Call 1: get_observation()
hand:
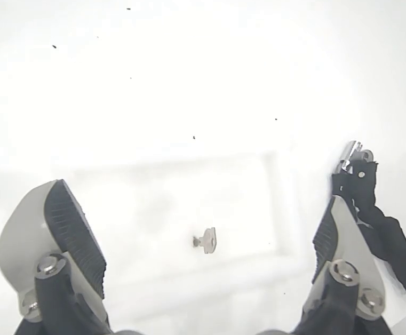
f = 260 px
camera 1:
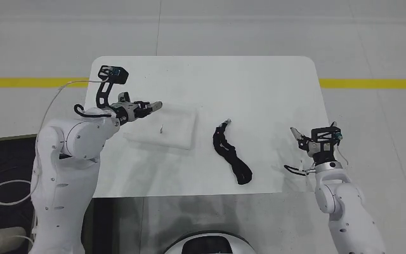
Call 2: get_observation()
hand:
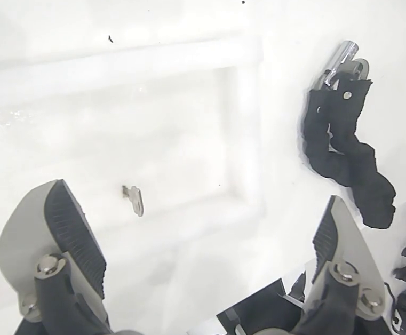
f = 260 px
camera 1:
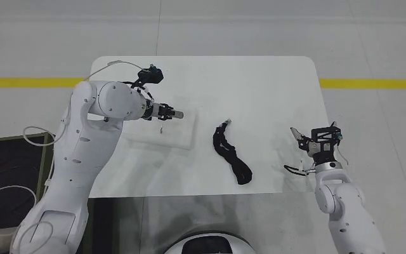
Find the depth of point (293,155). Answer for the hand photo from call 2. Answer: approx. 11.9 inches
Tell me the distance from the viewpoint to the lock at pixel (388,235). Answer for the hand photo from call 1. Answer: approx. 13.6 inches
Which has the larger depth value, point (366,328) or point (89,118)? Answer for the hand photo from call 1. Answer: point (89,118)
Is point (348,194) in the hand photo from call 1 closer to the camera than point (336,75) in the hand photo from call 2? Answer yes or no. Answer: no
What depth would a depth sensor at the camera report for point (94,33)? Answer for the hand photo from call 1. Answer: approx. 11.7 inches
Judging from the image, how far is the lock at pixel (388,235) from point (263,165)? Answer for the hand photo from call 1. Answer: approx. 8.1 inches
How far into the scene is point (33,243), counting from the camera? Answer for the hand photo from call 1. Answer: approx. 3.4 inches
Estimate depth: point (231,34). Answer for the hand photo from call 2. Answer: approx. 9.1 inches
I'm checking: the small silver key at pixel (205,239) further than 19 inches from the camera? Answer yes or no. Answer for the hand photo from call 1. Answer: no
